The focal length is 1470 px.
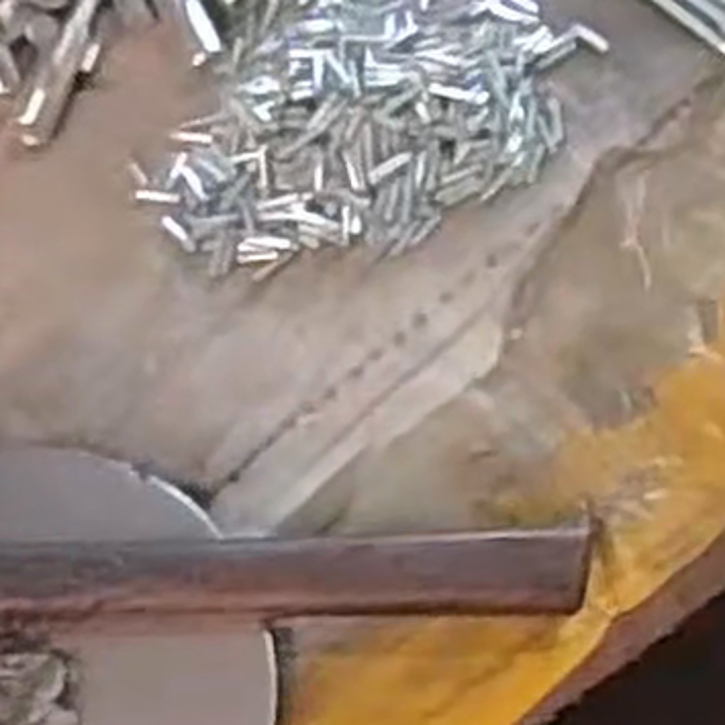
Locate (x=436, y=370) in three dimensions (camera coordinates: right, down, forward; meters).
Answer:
(0.019, 0.002, 0.386)

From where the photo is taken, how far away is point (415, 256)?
0.40 m

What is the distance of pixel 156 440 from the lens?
1.261 ft

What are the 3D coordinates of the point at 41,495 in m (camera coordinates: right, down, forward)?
(-0.081, 0.034, 0.377)

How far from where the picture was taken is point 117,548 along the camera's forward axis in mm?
370

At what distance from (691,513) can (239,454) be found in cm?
11.7

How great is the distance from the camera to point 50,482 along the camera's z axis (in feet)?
1.24

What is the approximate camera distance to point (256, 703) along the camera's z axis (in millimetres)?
352

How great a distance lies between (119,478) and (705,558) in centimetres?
15.1

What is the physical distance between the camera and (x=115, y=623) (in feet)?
1.19

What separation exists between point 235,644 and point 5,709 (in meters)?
0.06

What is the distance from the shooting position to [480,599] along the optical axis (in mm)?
339

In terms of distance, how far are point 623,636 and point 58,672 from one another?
0.14 meters

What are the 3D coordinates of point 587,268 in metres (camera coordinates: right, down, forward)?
(0.060, -0.025, 0.392)

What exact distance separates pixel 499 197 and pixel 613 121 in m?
0.04

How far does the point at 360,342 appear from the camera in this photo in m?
0.39

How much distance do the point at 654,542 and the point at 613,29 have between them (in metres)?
0.15

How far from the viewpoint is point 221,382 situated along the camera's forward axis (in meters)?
0.39
